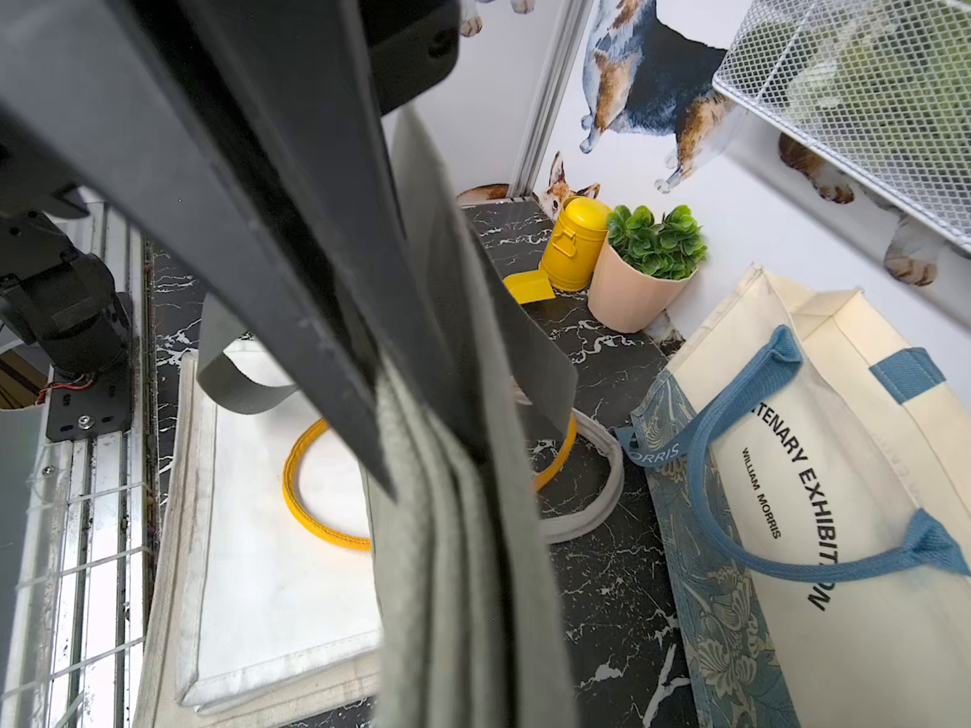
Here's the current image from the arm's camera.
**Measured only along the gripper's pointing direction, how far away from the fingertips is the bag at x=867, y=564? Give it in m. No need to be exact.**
0.13

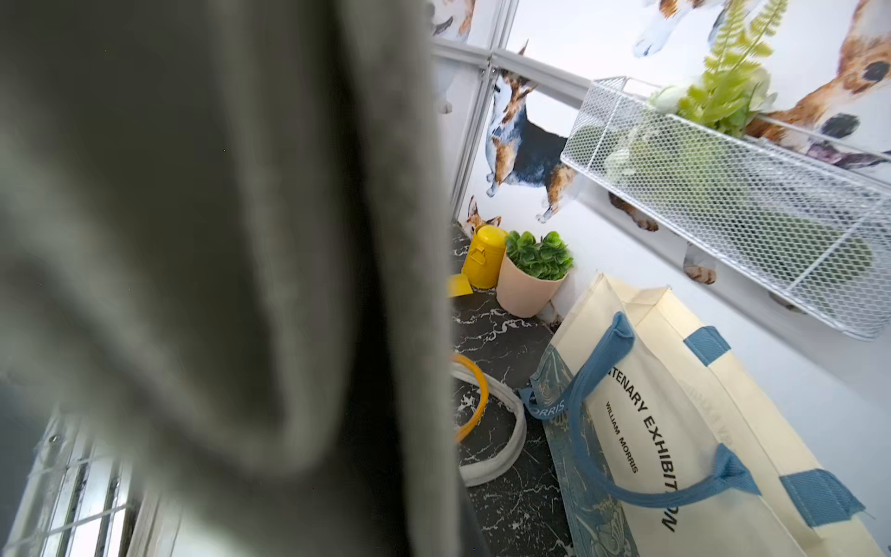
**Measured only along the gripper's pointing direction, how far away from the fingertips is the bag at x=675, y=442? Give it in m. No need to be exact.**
0.15

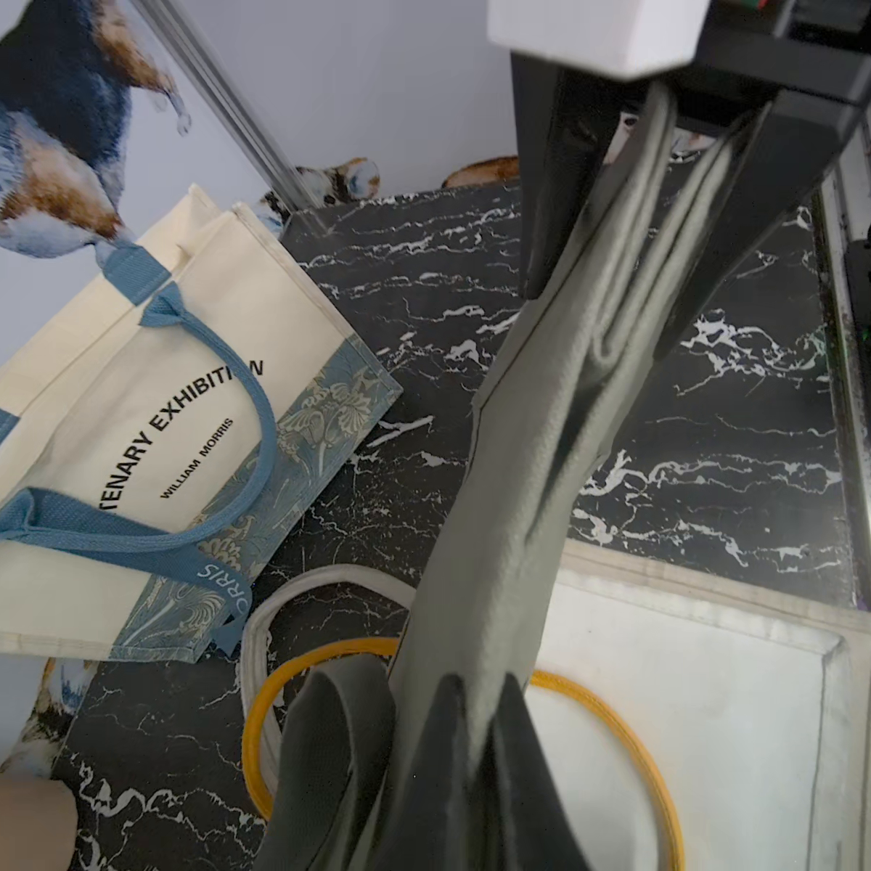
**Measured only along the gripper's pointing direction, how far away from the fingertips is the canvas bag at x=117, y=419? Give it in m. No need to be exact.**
0.26

